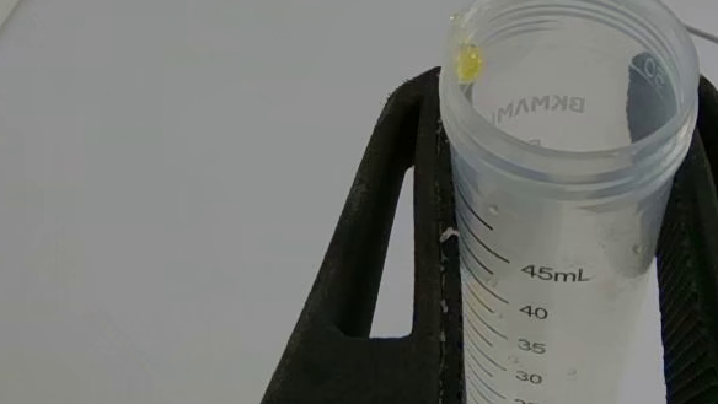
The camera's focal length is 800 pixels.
Is pixel (x=162, y=243) or the emptied graduated test tube at pixel (x=558, y=189) the nearer one? The emptied graduated test tube at pixel (x=558, y=189).
Okay, how far behind pixel (x=352, y=376) does pixel (x=236, y=102) sit? Roughly is fine. Approx. 24 cm.
Need depth of pixel (x=520, y=244) from the camera. Roughly is fine. Approx. 15 cm.
Is pixel (x=62, y=71) out past 16 cm from the camera? Write 1 for yes and 0 for no. 1
Range to pixel (x=140, y=39)? Roughly is fine. Approx. 36 cm.
Distance from pixel (x=352, y=376) to the emptied graduated test tube at pixel (x=558, y=189)? Roughly is fine. Approx. 5 cm.
distance from pixel (x=293, y=25) to pixel (x=520, y=244)? Roughly is fine. Approx. 24 cm.
